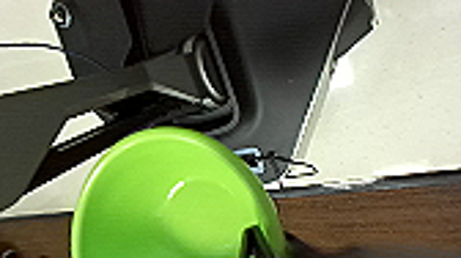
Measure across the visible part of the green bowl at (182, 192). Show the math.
Actual size ≈ 13.1 cm
Endpoints: (80, 192), (267, 192)
Size in the image = 267 - 80 = 187 px
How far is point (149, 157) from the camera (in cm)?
18.0
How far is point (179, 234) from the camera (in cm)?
19.1
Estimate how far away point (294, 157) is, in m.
0.432
